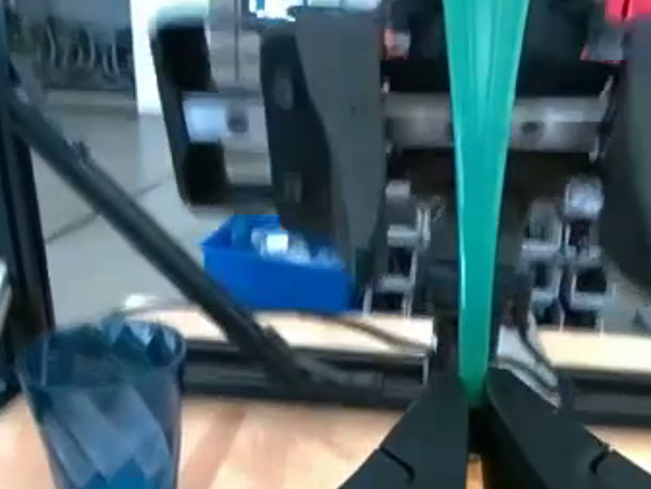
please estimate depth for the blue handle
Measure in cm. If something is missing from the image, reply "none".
none
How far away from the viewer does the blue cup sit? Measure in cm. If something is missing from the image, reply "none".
35.1
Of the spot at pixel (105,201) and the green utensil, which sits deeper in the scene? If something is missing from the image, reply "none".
spot at pixel (105,201)
